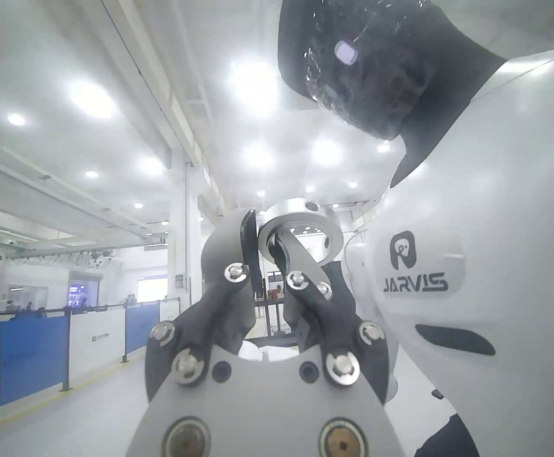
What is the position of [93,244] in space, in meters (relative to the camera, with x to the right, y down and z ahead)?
(-4.897, 0.453, 5.596)

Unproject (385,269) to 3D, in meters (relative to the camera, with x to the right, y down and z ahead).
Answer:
(0.112, 0.039, 0.195)

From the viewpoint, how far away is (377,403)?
0.171ft

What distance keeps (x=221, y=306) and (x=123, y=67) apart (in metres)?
4.78

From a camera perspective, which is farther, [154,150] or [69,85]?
[154,150]

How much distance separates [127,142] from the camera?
166.70 inches

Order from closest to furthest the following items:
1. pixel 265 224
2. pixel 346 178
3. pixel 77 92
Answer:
1. pixel 265 224
2. pixel 77 92
3. pixel 346 178

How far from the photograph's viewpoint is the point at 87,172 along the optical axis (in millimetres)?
4369

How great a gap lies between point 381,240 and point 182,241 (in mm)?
5996

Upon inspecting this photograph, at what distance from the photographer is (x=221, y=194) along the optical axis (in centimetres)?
773.7

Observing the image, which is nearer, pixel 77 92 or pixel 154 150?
pixel 77 92

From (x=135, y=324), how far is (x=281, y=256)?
4966 mm

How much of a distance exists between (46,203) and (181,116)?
348.5 centimetres

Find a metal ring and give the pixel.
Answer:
[304, 215]

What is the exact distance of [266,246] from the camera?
0.443 ft

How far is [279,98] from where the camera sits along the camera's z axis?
4712 millimetres

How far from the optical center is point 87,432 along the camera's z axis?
1664 mm

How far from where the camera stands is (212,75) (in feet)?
13.40
